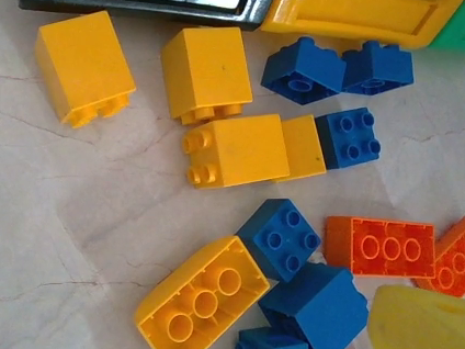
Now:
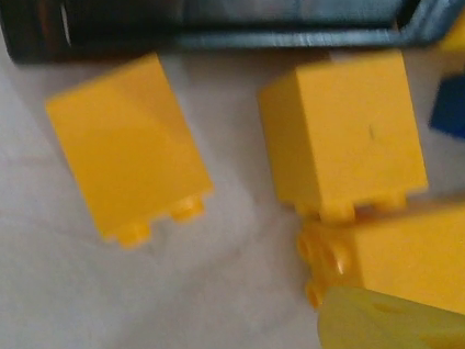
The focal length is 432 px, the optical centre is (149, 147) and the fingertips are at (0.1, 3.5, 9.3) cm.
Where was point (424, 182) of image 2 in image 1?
[251, 99]
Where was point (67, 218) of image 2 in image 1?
[36, 116]
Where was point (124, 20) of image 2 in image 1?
out of view
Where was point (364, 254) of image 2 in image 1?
[218, 134]
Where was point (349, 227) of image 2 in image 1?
[210, 121]
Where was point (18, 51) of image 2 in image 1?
out of view
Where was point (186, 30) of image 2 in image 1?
out of view
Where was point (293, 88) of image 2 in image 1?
[181, 40]
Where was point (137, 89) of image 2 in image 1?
[95, 28]
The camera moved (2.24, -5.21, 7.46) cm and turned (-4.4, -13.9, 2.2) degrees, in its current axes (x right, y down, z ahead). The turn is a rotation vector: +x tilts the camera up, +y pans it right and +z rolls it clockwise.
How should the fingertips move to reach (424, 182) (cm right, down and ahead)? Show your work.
Same point in image 1: (251, 99)
Lens distortion: small
With the camera's turn undone = (251, 99) rotated by (4.4, 13.9, -2.2) degrees = (370, 52)
Shift in y = 52 - 182 = -130 px
Pixels from centre = 52 - 147 = -95 px
Depth = (focal length * move down - pixels from centre * move ahead) / shift = (432 * (-5.21) - (-95) * 7.46) / (-130) = (-2250.72 - (-708.7)) / (-130) = -1542.02 / (-130) = 11.9 cm
Right of the camera = (x - centre x) * depth / focal length = (424 - 149) * 11.9 / 432 = 7.6 cm
Down from the camera = (y - centre y) * depth / focal length = (182 - 147) * 11.9 / 432 = 1.0 cm
From the fingertips = (right, down, depth) - fingertips = (7.6, 1.0, 11.9) - (0.1, 3.5, 9.3) = (7.5, -2.5, 2.6) cm
Between the fingers? no
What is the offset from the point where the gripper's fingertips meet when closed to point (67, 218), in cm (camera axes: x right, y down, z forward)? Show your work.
Same point in image 1: (36, 116)
Lens distortion: small
With the camera's turn undone = (36, 116) rotated by (4.4, 13.9, -2.2) degrees = (141, 86)
Shift in y = 86 - 218 = -132 px
Pixels from centre = 86 - 147 = -61 px
Depth = (focal length * move down - pixels from centre * move ahead) / shift = (432 * (-5.21) - (-61) * 7.46) / (-132) = (-2250.72 - (-455.06)) / (-132) = -1795.66 / (-132) = 13.6 cm
Right of the camera = (x - centre x) * depth / focal length = (67 - 149) * 13.6 / 432 = -2.6 cm
Down from the camera = (y - centre y) * depth / focal length = (218 - 147) * 13.6 / 432 = 2.2 cm
From the fingertips = (right, down, depth) - fingertips = (-2.6, 2.2, 13.6) - (0.1, 3.5, 9.3) = (-2.7, -1.3, 4.3) cm
Between the fingers? no
